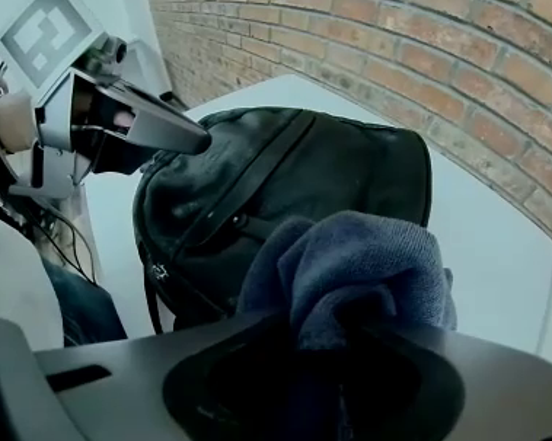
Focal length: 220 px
Tell me which of pixel x=251, y=150 and pixel x=182, y=105 is more distant from the lens.
A) pixel x=182, y=105
B) pixel x=251, y=150
A) pixel x=182, y=105
Tell me which of pixel x=449, y=101 and pixel x=195, y=208 is more distant from the lens.
A) pixel x=449, y=101
B) pixel x=195, y=208
A) pixel x=449, y=101
Tell me which of pixel x=229, y=221 and pixel x=213, y=108 is more distant from the lens.
A) pixel x=229, y=221
B) pixel x=213, y=108
B) pixel x=213, y=108
